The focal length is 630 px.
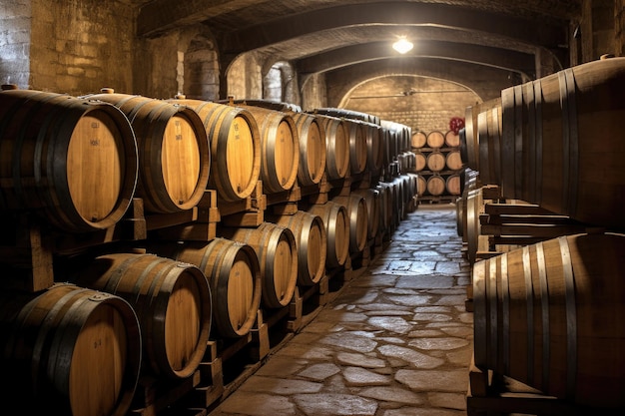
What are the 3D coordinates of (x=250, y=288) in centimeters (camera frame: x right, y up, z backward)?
(-41, -53, -416)

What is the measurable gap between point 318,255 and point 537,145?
353 centimetres

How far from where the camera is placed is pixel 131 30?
978 centimetres

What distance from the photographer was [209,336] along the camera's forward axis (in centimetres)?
362

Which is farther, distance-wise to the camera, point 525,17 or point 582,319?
point 525,17

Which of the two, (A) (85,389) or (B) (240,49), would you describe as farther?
(B) (240,49)

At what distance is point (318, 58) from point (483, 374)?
49.4 ft

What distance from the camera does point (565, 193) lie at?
2324 millimetres

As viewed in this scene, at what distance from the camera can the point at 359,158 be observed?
7.82m

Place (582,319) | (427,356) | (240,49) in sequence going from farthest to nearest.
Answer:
(240,49) > (427,356) > (582,319)

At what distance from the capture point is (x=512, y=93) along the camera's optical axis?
252cm

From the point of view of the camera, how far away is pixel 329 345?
16.1 feet

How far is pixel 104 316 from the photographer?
104 inches

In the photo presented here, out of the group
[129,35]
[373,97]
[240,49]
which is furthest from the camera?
[373,97]

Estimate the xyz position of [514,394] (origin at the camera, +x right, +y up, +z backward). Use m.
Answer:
(0.82, -0.76, -2.57)

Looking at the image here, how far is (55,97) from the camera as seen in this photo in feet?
8.66

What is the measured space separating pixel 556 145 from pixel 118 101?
7.67ft

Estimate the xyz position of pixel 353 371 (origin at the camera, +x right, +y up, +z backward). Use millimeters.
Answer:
(281, -1111, -4277)

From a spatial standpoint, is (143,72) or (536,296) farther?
(143,72)

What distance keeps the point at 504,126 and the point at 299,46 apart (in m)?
12.9

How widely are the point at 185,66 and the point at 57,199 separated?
10.8 m

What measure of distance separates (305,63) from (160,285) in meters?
14.5

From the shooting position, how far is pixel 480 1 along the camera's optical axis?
1097 centimetres
